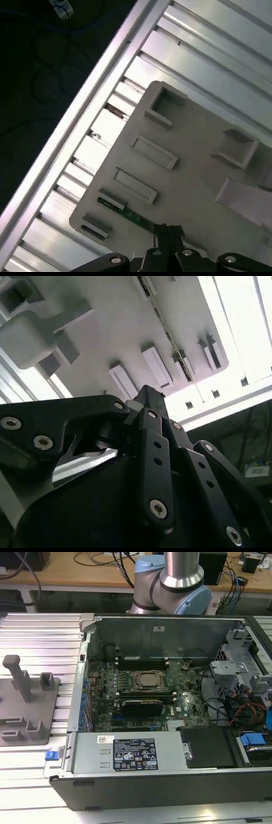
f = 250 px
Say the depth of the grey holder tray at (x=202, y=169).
about 29.6 cm
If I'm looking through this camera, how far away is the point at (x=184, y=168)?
about 29.7 cm
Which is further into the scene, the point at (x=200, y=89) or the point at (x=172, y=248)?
the point at (x=200, y=89)
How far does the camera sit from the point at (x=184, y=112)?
about 30.3 cm
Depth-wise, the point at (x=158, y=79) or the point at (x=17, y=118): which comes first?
the point at (x=158, y=79)
